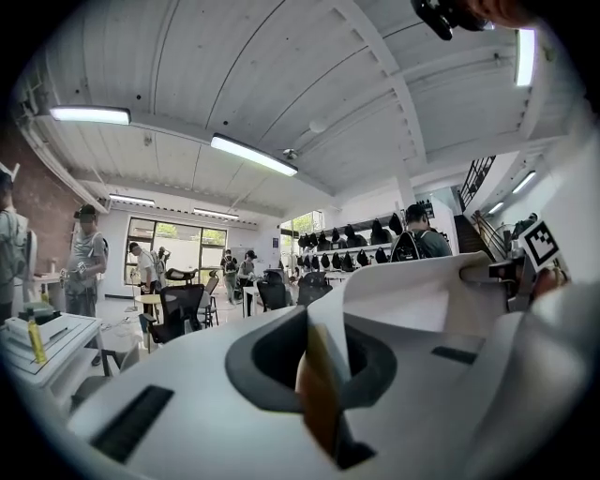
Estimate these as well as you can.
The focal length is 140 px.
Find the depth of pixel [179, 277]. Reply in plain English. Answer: Its depth is about 1.09 m.
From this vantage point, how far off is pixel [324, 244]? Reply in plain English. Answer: It's roughly 2.58 m from the lens.
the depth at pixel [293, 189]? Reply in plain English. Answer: Roughly 3.03 m.
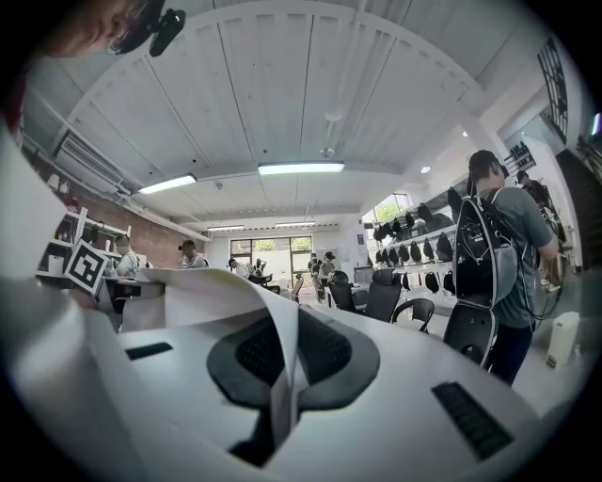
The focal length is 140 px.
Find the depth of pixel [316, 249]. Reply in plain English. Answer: Its depth is about 4.99 m.
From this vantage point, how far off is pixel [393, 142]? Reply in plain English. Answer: It's roughly 1.68 m from the lens.
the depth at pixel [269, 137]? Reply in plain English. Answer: Roughly 1.62 m.
